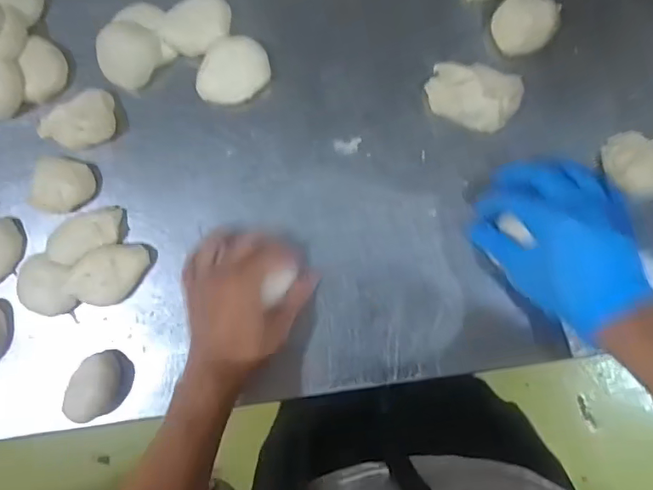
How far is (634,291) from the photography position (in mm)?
400

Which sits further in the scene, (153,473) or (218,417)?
(218,417)

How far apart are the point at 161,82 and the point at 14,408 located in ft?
1.189

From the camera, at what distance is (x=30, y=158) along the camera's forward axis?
48.0 cm

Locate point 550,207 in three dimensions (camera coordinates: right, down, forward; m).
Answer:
(0.169, -0.029, 0.417)

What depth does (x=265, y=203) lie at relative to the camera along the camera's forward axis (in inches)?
18.77

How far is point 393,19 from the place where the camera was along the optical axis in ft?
1.546

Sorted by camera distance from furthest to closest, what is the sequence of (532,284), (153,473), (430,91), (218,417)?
(430,91) → (532,284) → (218,417) → (153,473)

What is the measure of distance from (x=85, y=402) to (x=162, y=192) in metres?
0.208

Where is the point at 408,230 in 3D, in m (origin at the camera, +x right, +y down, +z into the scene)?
(0.071, -0.013, 0.465)

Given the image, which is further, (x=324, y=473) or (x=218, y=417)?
(x=324, y=473)

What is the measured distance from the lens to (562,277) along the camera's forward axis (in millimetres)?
410

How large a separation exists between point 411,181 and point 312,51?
151mm

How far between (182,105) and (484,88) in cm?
26.9

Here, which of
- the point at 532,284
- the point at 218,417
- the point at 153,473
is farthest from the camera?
the point at 532,284

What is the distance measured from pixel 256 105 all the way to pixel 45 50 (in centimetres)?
21.9

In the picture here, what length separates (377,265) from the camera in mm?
465

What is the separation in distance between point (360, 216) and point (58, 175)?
29.1 cm

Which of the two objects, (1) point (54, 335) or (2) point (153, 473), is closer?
(2) point (153, 473)

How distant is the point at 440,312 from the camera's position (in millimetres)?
459

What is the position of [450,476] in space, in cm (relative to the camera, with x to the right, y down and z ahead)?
(10.1, 19.3, 44.7)

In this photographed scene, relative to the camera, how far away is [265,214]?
1.565ft

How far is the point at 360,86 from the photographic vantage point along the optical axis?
1.548 ft
